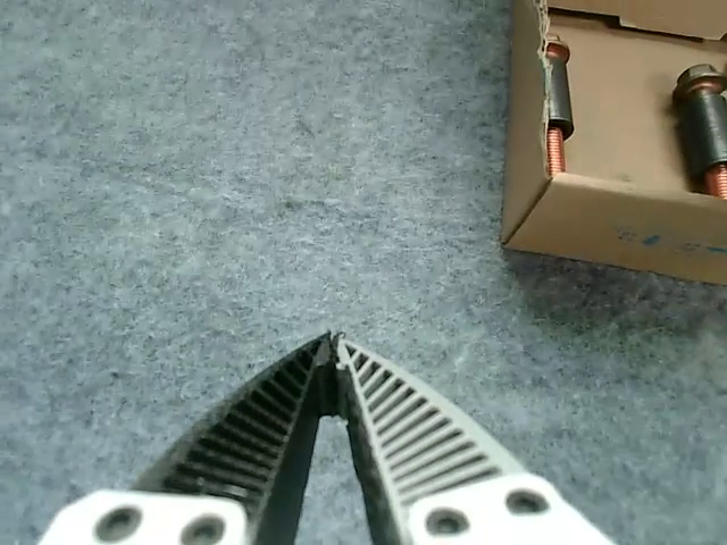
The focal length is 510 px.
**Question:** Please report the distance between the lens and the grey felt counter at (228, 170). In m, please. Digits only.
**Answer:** 0.214

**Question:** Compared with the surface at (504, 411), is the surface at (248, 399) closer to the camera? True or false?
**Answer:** True.

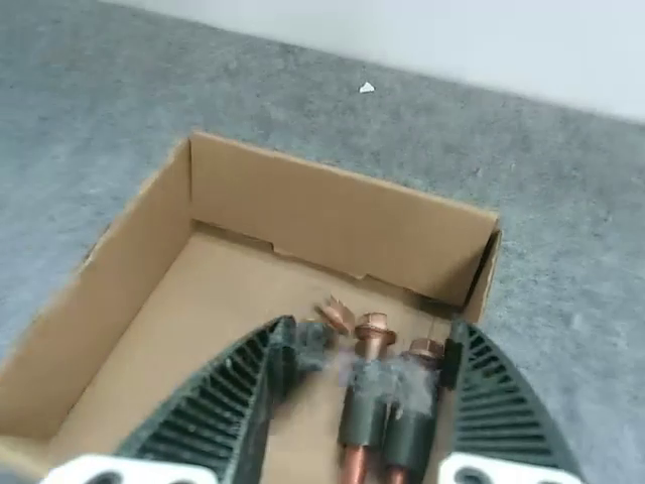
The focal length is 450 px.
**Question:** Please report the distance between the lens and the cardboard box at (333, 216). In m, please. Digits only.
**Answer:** 0.214

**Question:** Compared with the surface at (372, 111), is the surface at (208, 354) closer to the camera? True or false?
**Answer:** True.

